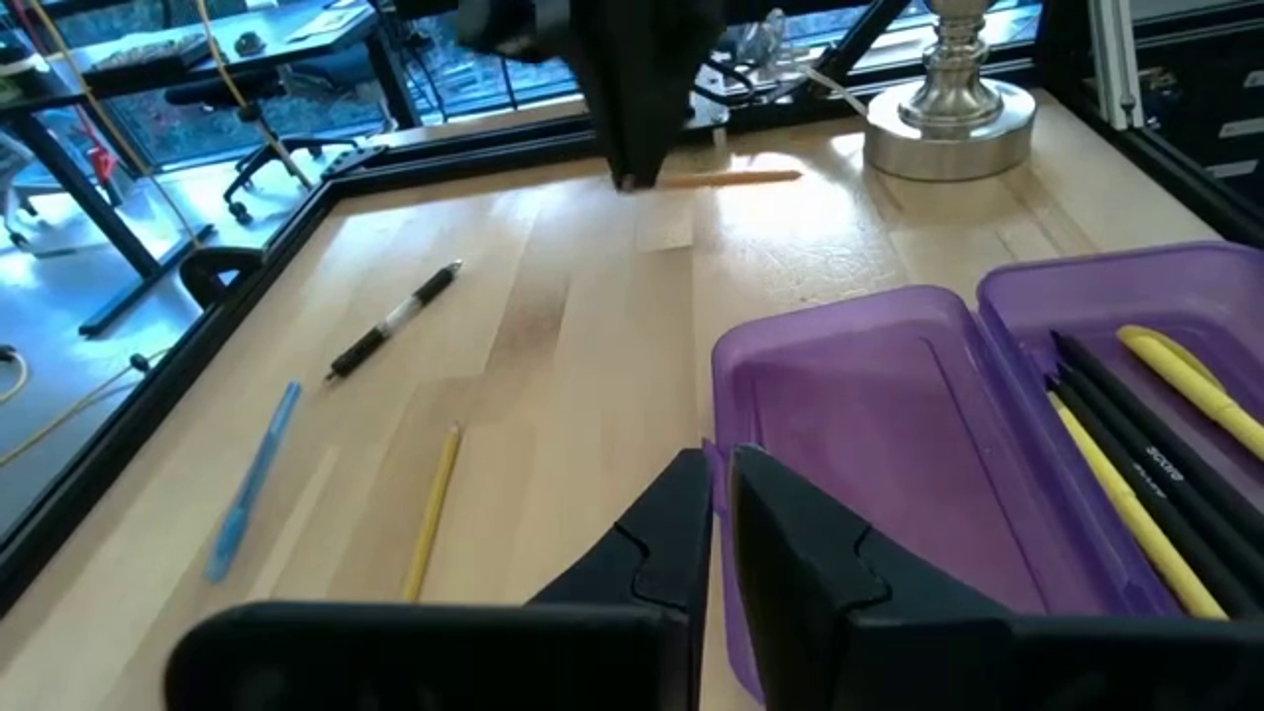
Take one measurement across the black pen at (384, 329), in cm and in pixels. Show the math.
Actual size ~ 14.0 cm
Edge pixels: (326, 380), (461, 264)
Size in the image = sqrt((461 - 326)**2 + (380 - 264)**2) = 178 px
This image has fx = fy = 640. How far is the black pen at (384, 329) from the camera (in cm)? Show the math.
Distance = focal length * actual size / size in the image = 640 * 14.0 / 178 = 50.3 cm
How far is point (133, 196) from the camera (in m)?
3.347
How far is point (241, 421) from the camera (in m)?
0.434
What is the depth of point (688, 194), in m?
0.555
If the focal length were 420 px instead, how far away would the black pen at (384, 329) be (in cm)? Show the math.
Distance = focal length * actual size / size in the image = 420 * 14.0 / 178 = 33.0 cm
